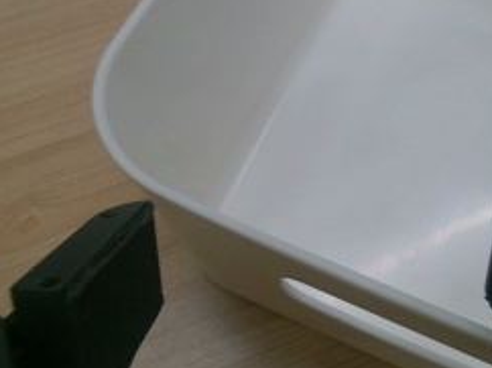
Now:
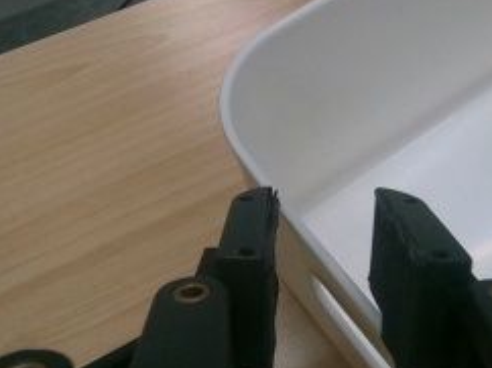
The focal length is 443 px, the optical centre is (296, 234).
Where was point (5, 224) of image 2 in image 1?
[14, 98]
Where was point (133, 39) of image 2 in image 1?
out of view
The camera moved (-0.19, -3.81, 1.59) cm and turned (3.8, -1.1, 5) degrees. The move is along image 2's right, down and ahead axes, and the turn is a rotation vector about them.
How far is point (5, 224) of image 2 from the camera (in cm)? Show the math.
Match in image 1: (14, 98)
Lens distortion: small
Without the rotation = (14, 98) rotated by (-3.8, 1.1, -5) degrees = (21, 155)
Parallax in y = 155 - 224 = -69 px
Pixels from centre = 155 - 234 = -79 px
Depth = (focal length × move down - pixels from centre × move ahead) / parallax = (443 × (-3.81) - (-79) × 1.59) / (-69) = (-1687.83 - (-125.61)) / (-69) = -1562.22 / (-69) = 22.6 cm
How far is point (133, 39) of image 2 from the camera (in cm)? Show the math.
Match in image 1: out of view, so can't triangulate
Estimated depth ≈ 27.7 cm
